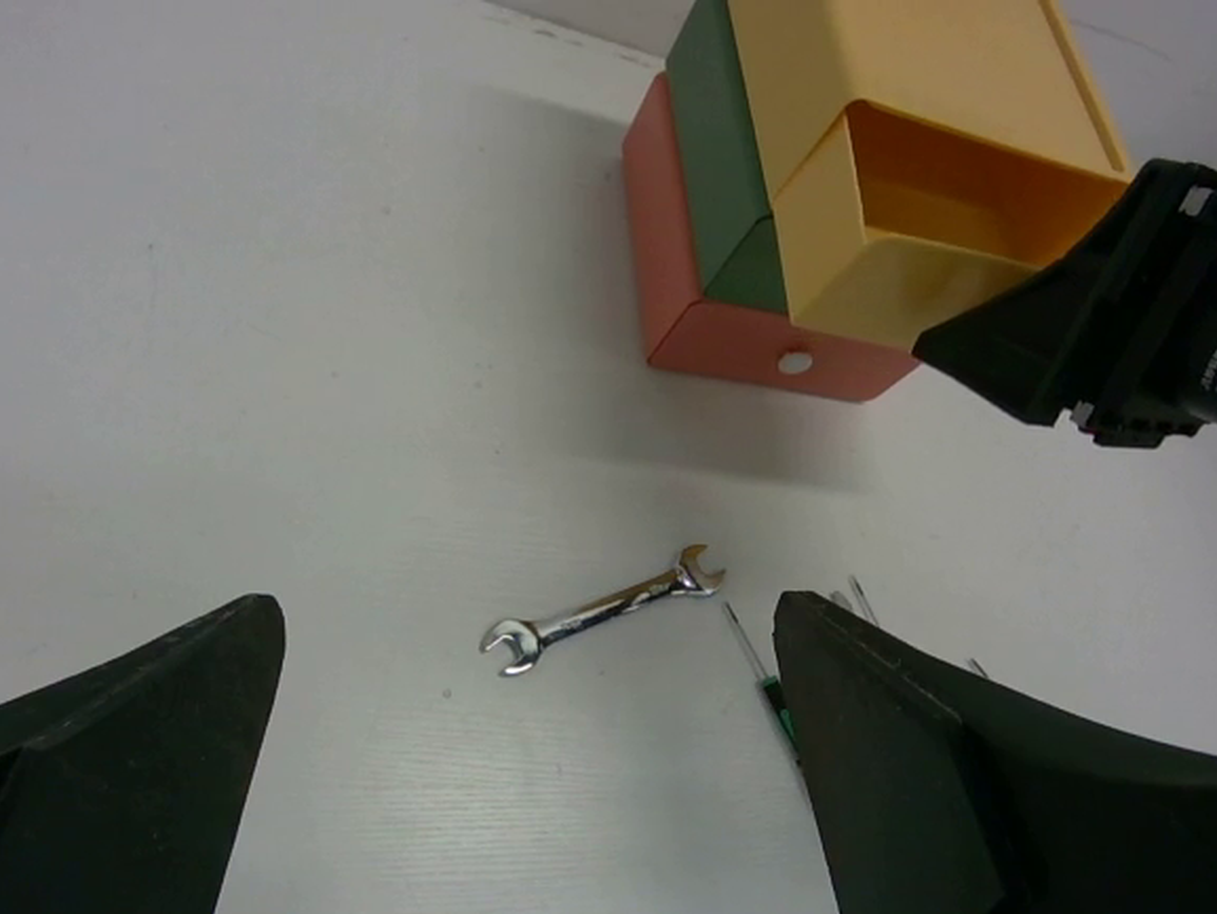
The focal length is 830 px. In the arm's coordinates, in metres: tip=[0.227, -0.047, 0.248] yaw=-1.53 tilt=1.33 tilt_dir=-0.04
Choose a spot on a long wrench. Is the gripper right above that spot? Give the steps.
Long wrench: pixel (526, 638)
Going straight down, the gripper lands at: (356, 784)
Gap right in the image ≈ 0.079 m
Gap up in the image ≈ 0.077 m
Image right, in the arm's axes = (cos(yaw), sin(yaw)) = (cos(-1.53), sin(-1.53)) = (0.041, -0.999)
Image up, in the arm's axes = (-sin(yaw), cos(yaw)) = (0.999, 0.041)
Move = gap right × image right + gap up × image up = 0.079 × (0.041, -0.999) + 0.077 × (0.999, 0.041) = (0.080, -0.076) m
New position = tip + move = (0.227, -0.047) + (0.080, -0.076) = (0.307, -0.123) m
Length of the move = √(0.080² + (-0.076)²) = 0.110 m
Lined up (within 0.02 m)? 0.110 ≥ 0.02, so no
